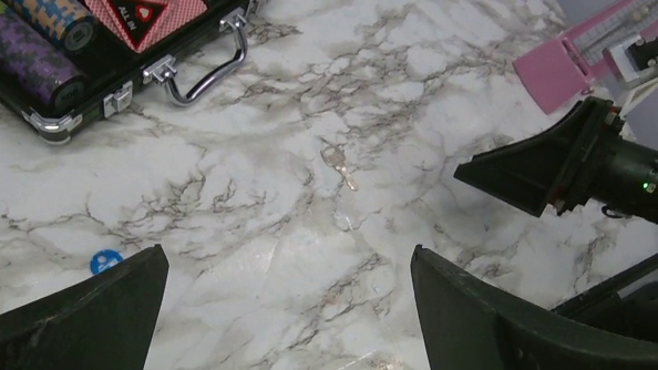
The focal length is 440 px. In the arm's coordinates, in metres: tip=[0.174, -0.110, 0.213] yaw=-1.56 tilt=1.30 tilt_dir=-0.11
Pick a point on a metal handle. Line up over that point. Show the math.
Metal handle: at (162, 72)
Where the gripper would land: (191, 328)
Offset right in the picture ≈ -0.049 m
Offset up in the picture ≈ 0.199 m
Picture right, in the arm's axes = (cos(yaw), sin(yaw)) = (cos(-1.56), sin(-1.56)) = (0.011, -1.000)
Picture up, in the arm's axes = (-sin(yaw), cos(yaw)) = (1.000, 0.011)
Move = offset right · picture right + offset up · picture up = -0.049 · (0.011, -1.000) + 0.199 · (1.000, 0.011) = (0.198, 0.051) m
New position = tip + move = (0.174, -0.110) + (0.198, 0.051) = (0.372, -0.059) m
Length of the move = √(0.198² + 0.051²) = 0.204 m
Already lined up (within 0.02 m)? 0.204 ≥ 0.02, so no
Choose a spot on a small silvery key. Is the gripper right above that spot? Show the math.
Small silvery key: at (331, 154)
Where the gripper would land: (191, 328)
Offset right in the picture ≈ 0.122 m
Offset up in the picture ≈ 0.176 m
Picture right, in the arm's axes = (cos(yaw), sin(yaw)) = (cos(-1.56), sin(-1.56)) = (0.011, -1.000)
Picture up, in the arm's axes = (-sin(yaw), cos(yaw)) = (1.000, 0.011)
Move = offset right · picture right + offset up · picture up = 0.122 · (0.011, -1.000) + 0.176 · (1.000, 0.011) = (0.177, -0.120) m
New position = tip + move = (0.174, -0.110) + (0.177, -0.120) = (0.351, -0.230) m
Length of the move = √(0.177² + (-0.120)²) = 0.214 m
Lined up (within 0.02 m)? 0.214 ≥ 0.02, so no
